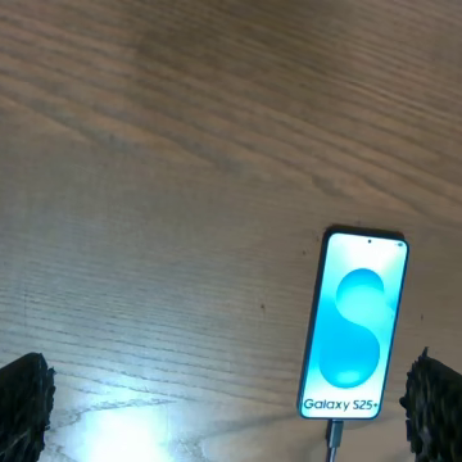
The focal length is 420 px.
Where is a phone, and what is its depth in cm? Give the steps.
Position in the image: (362, 265)
Edge pixels: (337, 419), (368, 230)
Apparent size = √((368 − 337)² + (419 − 230)²) = 192 px
Physical size ≈ 16.0 cm
Depth = focal length × physical size / apparent size = 420 × 16.0 / 192 = 35.0 cm
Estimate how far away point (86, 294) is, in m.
0.30
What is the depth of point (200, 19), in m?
0.29
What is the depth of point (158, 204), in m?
0.30
